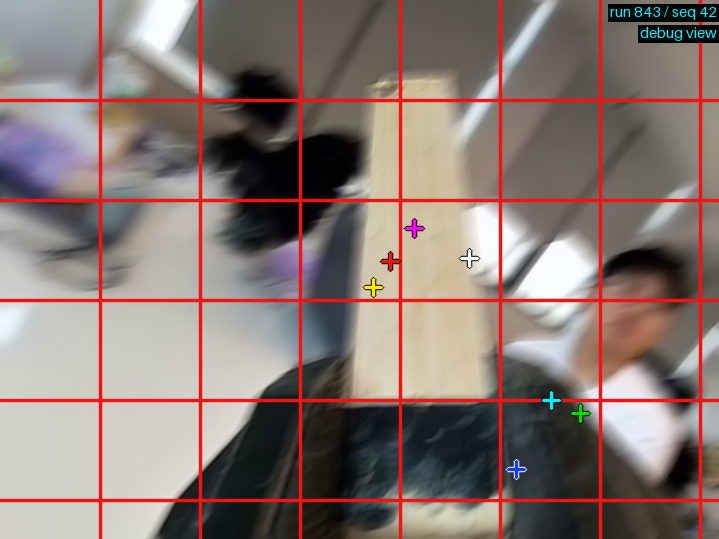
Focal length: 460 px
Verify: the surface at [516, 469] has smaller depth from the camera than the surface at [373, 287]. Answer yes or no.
yes
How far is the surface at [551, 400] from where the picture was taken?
6.6 centimeters
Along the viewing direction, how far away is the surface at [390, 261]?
12.2 centimeters
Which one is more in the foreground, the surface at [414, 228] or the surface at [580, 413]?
the surface at [580, 413]
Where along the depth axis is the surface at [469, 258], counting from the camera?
12.0 centimeters
